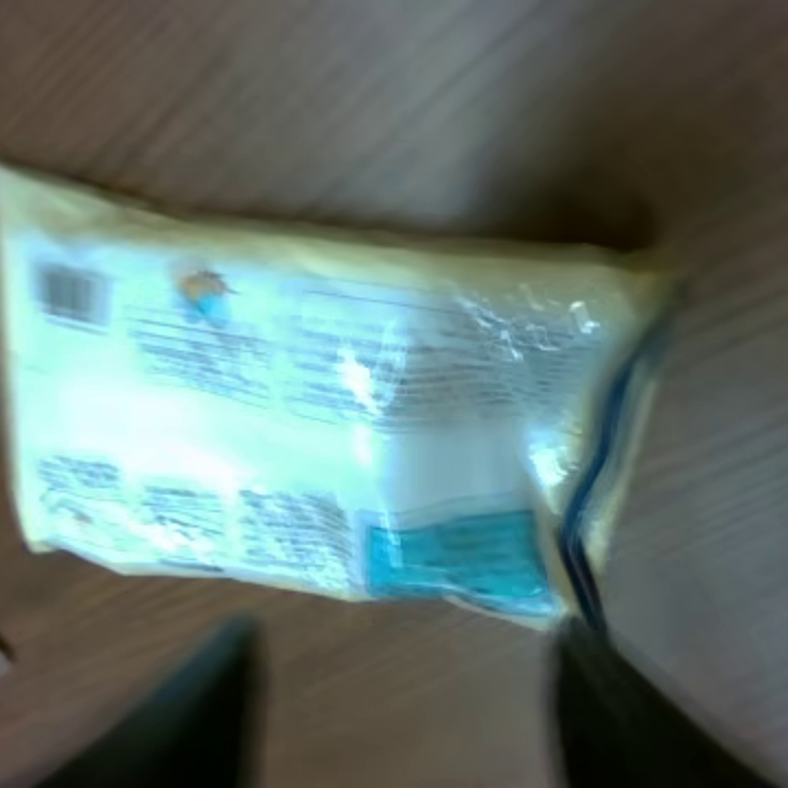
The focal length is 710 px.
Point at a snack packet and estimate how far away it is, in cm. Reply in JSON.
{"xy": [327, 412], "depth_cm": 19.9}
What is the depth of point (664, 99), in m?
0.19
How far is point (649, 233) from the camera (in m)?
0.20
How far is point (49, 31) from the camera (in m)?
0.21
